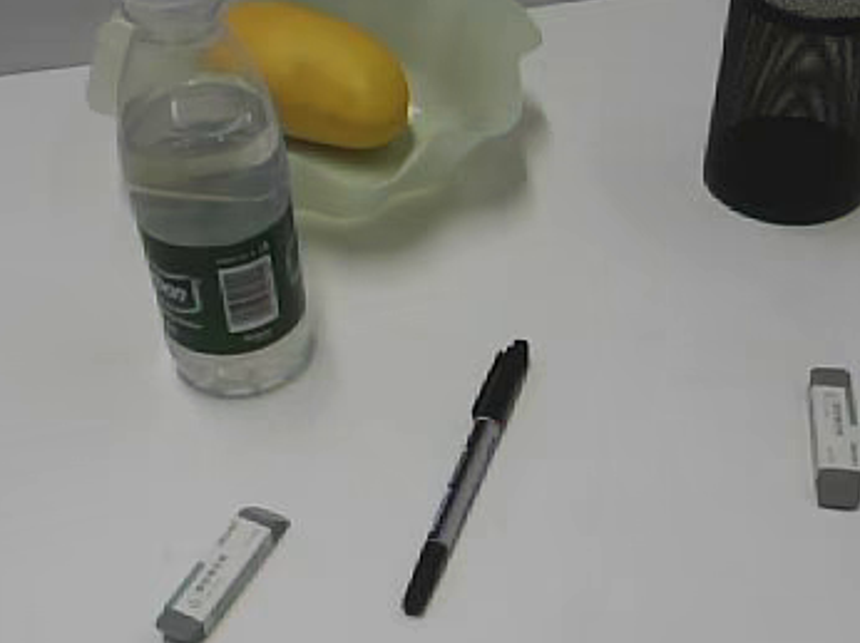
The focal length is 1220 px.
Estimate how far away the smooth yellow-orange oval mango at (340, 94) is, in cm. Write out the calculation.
Actual size ≈ 7.9 cm
Edges: (294, 5), (368, 148)
Size in the image = √((368 − 294)² + (148 − 5)²) = 161 px
Depth = focal length × actual size ÷ size in the image = 1220 × 7.9 ÷ 161 = 59.9 cm
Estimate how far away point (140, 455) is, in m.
0.479
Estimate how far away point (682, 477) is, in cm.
46.1
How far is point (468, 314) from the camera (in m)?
0.529
